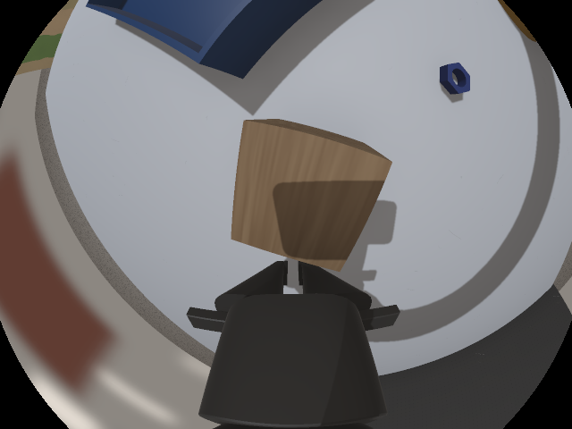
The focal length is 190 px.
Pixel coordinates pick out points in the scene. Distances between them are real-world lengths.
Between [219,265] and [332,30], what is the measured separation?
0.218m

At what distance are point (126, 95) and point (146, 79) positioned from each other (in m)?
0.034

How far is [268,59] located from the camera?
0.290ft

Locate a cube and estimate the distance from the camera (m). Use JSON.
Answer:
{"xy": [304, 190], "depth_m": 0.069}

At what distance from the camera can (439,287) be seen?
143mm

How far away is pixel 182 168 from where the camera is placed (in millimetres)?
137

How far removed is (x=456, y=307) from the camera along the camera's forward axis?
6.04 inches

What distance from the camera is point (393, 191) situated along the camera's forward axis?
11.3cm

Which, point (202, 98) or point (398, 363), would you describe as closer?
point (202, 98)

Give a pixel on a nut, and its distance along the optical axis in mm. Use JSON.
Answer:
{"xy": [449, 81], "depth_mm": 61}

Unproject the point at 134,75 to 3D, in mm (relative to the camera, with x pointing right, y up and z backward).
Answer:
(-139, 128, -100)

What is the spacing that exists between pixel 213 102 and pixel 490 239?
0.267 metres

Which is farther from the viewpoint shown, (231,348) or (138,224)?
(138,224)

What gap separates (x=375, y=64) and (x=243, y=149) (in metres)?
0.094

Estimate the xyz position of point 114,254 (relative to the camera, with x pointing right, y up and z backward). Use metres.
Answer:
(-0.333, -0.077, -0.257)

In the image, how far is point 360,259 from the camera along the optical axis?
0.473 ft

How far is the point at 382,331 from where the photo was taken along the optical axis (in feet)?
0.630

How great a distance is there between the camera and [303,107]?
0.330 ft

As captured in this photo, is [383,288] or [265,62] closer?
[265,62]
